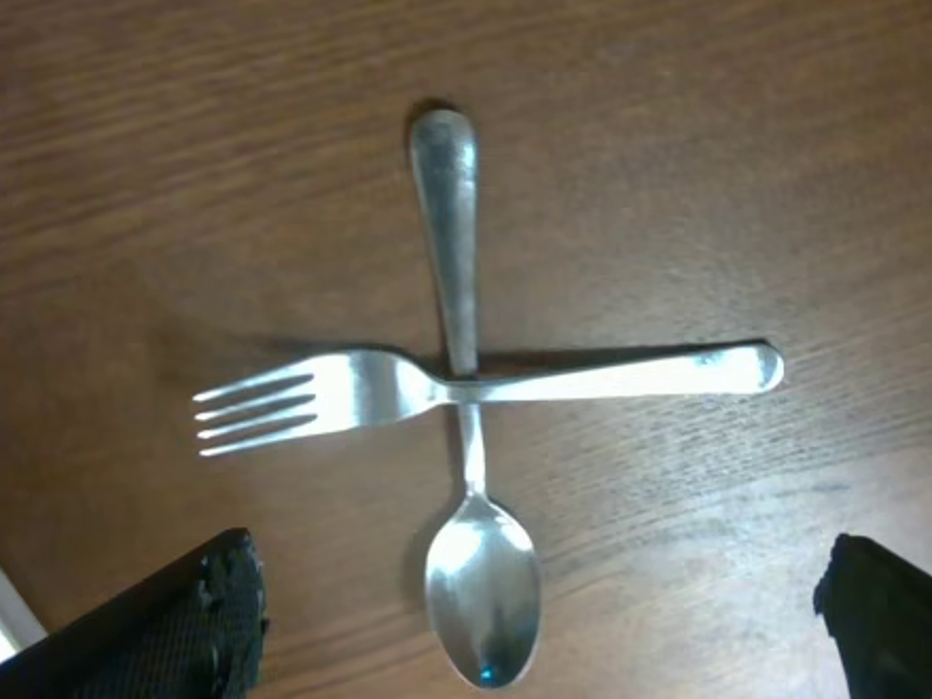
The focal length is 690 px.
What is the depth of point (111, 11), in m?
0.168
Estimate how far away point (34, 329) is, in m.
0.186
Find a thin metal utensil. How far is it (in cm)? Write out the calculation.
Location: (344, 390)
Edges: (199, 412), (769, 346)
Apparent span = sqrt((769 - 199)^2 + (412 - 346)^2) = 574 px
Real span ≈ 18.9 cm
Depth = focal length * real span / apparent span = 690 * 18.9 / 574 = 22.7 cm
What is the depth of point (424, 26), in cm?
18.6
